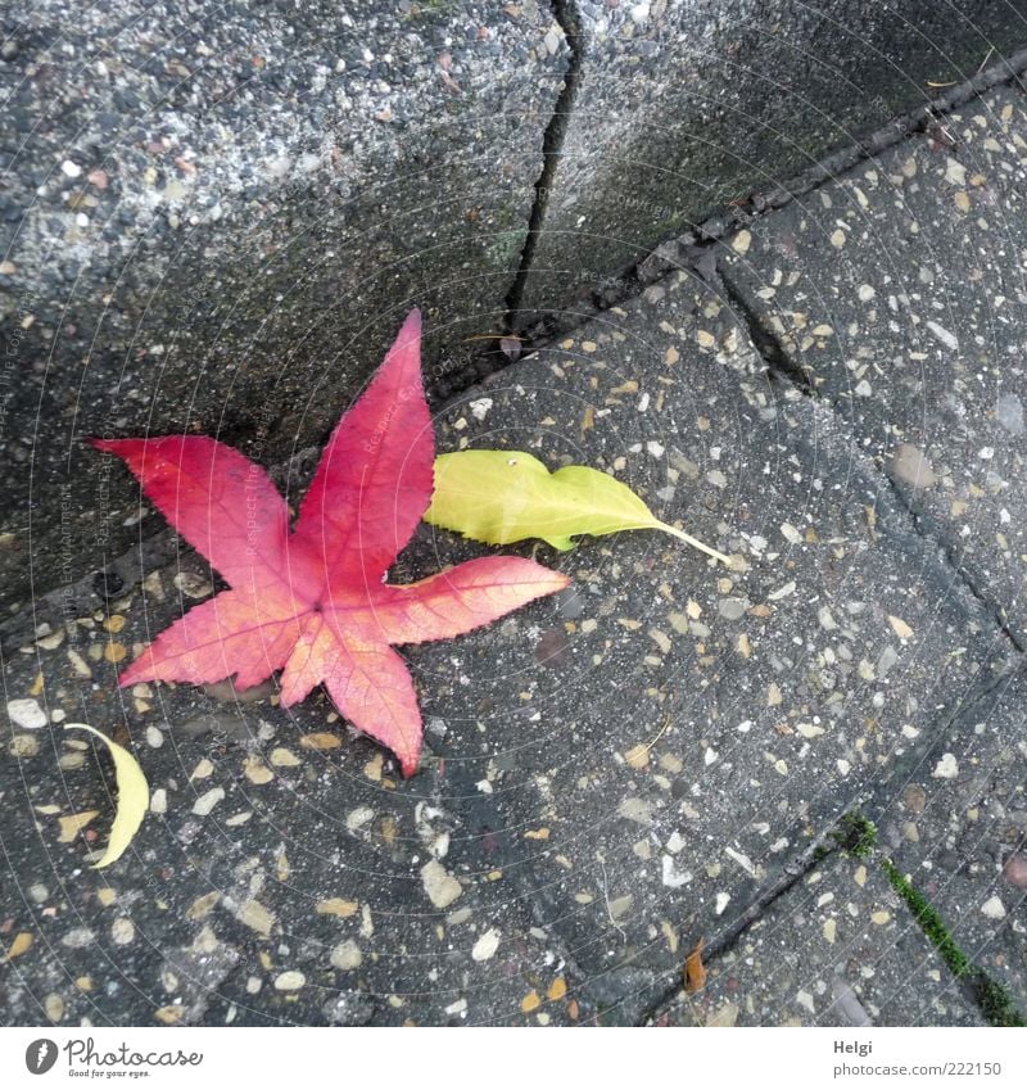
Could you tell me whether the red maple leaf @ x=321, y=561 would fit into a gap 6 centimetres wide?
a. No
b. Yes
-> a
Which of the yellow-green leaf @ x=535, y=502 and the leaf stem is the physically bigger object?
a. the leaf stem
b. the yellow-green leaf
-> b
